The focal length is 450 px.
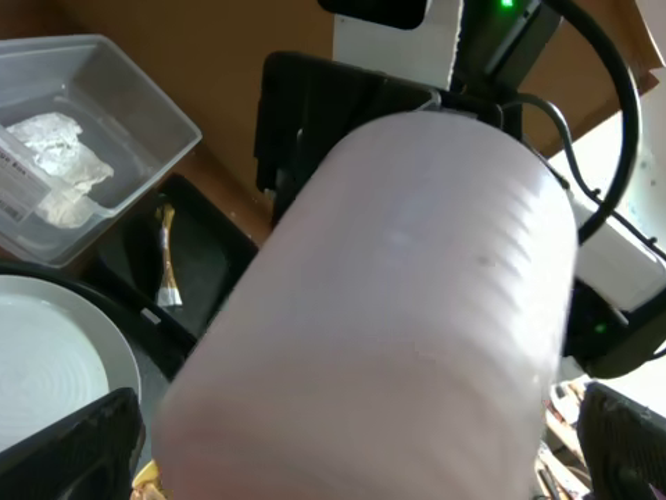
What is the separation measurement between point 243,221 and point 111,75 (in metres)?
0.31

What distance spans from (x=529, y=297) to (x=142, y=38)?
0.91m

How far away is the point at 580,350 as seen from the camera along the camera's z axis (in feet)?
1.37

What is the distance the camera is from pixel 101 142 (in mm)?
662

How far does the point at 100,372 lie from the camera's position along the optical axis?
17.34 inches

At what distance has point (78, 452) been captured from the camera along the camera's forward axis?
78 mm

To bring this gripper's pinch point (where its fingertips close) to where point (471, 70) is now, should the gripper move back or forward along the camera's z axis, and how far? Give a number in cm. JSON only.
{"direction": "forward", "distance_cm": 13.7}

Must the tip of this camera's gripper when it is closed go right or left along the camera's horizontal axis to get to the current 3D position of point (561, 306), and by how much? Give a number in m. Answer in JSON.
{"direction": "right", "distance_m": 0.039}

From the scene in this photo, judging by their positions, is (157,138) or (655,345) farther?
(157,138)

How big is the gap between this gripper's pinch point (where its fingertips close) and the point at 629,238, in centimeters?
34.9

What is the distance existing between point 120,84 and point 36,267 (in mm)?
347

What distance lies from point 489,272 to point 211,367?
4.5 centimetres

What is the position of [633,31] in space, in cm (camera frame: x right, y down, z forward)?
(46.9, -34.2, 66.8)

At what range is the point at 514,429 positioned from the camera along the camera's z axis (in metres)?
0.07

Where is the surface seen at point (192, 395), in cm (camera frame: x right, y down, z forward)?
(-1.9, 2.0, 6.3)

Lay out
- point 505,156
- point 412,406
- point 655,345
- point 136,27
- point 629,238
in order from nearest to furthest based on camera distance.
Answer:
1. point 412,406
2. point 505,156
3. point 629,238
4. point 655,345
5. point 136,27

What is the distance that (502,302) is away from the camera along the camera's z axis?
0.07 m

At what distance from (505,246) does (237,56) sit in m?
0.83

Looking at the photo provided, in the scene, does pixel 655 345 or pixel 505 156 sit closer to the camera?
pixel 505 156

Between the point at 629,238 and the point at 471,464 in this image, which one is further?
the point at 629,238

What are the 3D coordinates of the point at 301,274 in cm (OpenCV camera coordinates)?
(-0.5, 0.4, 7.0)

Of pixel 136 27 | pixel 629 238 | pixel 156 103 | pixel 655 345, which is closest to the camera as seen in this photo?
pixel 629 238

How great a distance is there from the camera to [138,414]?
0.339 ft

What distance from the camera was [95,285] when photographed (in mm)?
484

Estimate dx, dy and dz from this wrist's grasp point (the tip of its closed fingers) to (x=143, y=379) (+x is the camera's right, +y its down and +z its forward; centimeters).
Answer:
(-19.9, 9.9, 37.9)

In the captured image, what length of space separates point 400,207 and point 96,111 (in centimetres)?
72.7

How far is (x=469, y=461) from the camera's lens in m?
0.06
